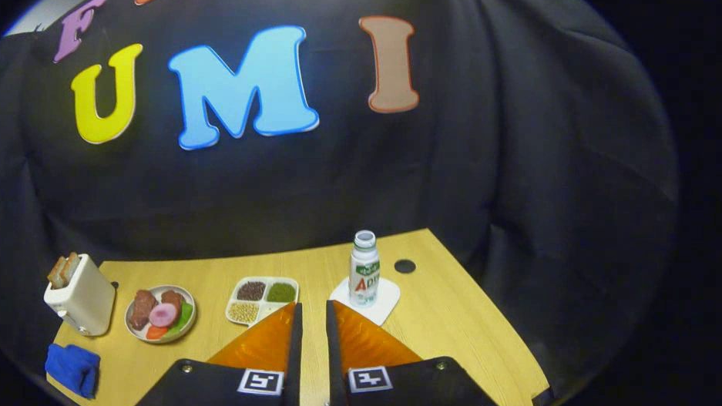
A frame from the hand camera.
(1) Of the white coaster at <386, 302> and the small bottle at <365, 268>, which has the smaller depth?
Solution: small bottle
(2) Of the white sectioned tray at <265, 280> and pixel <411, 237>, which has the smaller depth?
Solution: white sectioned tray at <265, 280>
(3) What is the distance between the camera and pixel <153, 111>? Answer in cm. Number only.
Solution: 36.3
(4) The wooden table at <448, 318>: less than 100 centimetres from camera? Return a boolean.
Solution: true
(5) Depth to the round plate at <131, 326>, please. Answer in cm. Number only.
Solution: 27.9
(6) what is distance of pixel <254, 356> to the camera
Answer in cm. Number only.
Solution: 7.5
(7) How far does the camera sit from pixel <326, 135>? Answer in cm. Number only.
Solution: 53.1
